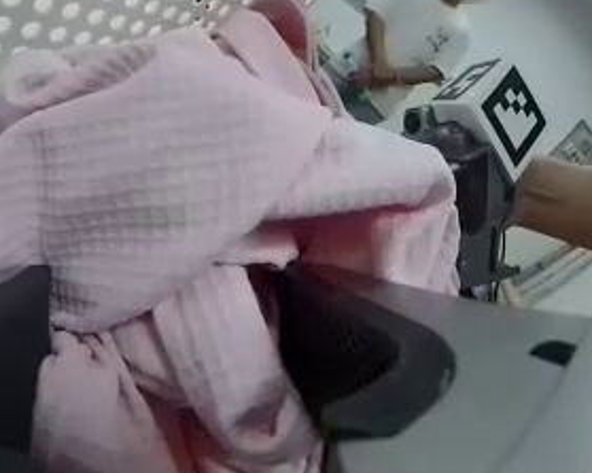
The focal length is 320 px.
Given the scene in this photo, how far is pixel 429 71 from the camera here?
1410 millimetres

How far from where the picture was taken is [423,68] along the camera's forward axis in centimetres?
141.2

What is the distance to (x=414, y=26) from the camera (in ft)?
4.470

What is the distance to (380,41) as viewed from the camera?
1.406 meters

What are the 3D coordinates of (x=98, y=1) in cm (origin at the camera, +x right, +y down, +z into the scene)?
(-9.0, -11.1, 10.4)

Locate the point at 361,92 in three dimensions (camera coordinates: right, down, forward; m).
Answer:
(0.350, -0.660, 1.509)

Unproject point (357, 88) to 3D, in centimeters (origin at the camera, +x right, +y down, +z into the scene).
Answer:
(33.1, -67.9, 149.6)

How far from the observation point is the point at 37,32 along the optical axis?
9.5cm

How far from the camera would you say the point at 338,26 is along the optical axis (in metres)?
3.581

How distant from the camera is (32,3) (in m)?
0.079

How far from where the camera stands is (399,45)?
1406 millimetres

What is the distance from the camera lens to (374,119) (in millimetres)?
1557
